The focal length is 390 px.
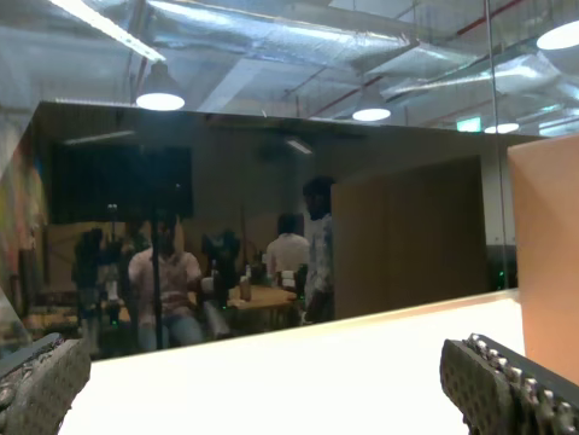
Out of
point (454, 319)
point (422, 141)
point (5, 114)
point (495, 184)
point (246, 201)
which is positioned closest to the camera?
point (5, 114)

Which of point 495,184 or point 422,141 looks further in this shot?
point 495,184

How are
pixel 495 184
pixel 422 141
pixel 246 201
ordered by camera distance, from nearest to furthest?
pixel 246 201 < pixel 422 141 < pixel 495 184

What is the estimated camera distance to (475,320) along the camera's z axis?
3.205ft

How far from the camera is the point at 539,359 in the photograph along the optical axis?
3.330ft

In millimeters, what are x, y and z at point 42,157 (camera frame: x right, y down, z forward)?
(-403, -98, 614)

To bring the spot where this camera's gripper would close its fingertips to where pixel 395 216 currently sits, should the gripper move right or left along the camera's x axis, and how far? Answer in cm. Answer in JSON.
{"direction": "right", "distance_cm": 25.4}

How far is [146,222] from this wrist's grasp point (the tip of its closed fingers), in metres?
0.63

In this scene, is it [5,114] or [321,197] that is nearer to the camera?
[5,114]

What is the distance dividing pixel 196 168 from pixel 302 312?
362 mm

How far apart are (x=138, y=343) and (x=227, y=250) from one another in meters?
0.23

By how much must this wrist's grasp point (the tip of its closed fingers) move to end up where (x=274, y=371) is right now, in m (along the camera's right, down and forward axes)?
(-0.023, 0.251, 0.630)

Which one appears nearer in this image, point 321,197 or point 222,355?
point 222,355

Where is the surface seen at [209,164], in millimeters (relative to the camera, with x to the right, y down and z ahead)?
(-154, -100, 741)

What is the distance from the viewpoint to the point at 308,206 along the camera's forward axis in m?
0.83

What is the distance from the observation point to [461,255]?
1042 millimetres

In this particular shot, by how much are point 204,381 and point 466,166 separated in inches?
33.51

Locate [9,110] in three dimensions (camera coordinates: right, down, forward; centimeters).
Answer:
(-45.3, -17.3, 60.2)

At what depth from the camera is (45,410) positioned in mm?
74

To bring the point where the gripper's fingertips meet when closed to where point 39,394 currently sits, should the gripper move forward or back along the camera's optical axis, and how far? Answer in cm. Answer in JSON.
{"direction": "back", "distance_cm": 2.5}

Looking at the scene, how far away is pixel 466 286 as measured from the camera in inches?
41.25

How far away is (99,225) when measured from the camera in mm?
643

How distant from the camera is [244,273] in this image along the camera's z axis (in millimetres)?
758

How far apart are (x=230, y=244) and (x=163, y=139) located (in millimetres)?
232

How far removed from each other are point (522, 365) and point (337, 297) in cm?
79.6

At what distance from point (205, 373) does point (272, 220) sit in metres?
0.31

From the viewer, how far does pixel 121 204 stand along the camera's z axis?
0.66 meters
